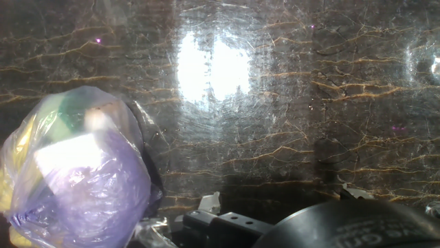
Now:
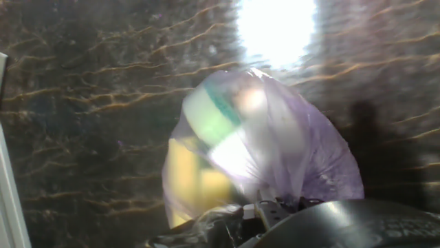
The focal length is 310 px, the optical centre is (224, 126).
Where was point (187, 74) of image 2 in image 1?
[58, 82]
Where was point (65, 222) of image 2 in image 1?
out of view
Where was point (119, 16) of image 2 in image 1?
[3, 24]
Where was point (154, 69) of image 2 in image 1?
[28, 74]
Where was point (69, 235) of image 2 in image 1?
out of view
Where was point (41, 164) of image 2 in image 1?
out of view
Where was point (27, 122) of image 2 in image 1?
out of view
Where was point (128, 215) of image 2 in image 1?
out of view
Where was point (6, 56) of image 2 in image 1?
out of view
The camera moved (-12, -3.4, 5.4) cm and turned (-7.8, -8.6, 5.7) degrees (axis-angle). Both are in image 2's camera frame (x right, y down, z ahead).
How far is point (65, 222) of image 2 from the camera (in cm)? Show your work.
In image 1: out of view, so can't triangulate
Depth by eye ≈ 45.5 cm
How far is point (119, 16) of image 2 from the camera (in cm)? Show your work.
In image 1: (3, 24)
Lens distortion: small
Without the rotation = (3, 24) rotated by (7.8, 8.6, -5.7) degrees = (48, 7)
Disparity in x = 48 − 119 = -71 px
Pixels from centre = 48 − 224 = -176 px
Depth = (focal length × move right − pixels from centre × move ahead) / disparity = (310 × (-12) − (-176) × 5.4) / (-71) = (-3720 − (-950.4)) / (-71) = -2769.6 / (-71) = 39.0 cm
